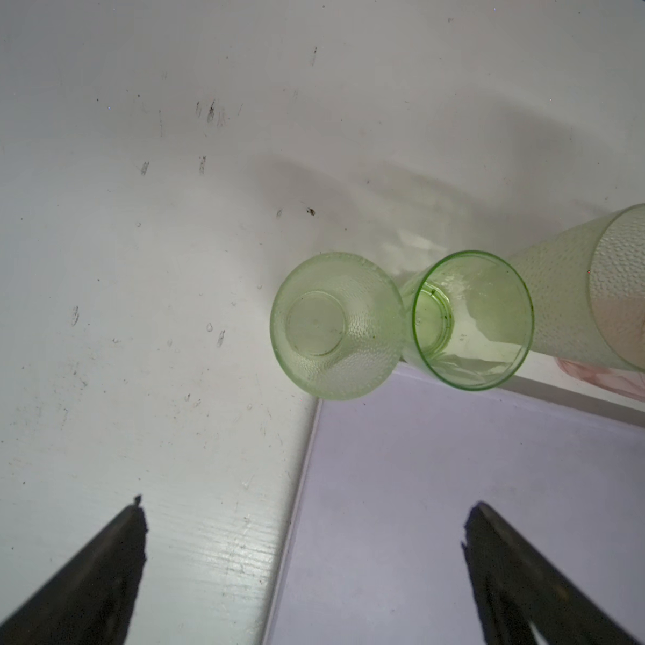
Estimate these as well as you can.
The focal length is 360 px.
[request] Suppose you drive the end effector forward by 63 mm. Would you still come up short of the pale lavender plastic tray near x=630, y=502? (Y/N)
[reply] Y
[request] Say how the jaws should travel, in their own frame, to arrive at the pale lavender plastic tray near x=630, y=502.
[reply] 267 mm to the right, then 172 mm down, then 135 mm forward
